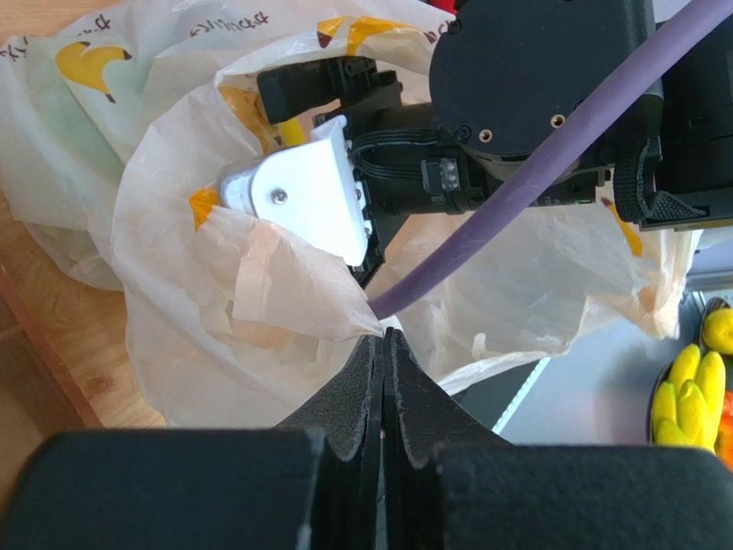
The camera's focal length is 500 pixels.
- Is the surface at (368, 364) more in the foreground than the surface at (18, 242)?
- yes
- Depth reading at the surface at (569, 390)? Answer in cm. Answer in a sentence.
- From the lens, the surface at (569, 390) is about 60.1 cm away.
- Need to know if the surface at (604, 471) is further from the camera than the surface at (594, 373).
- no
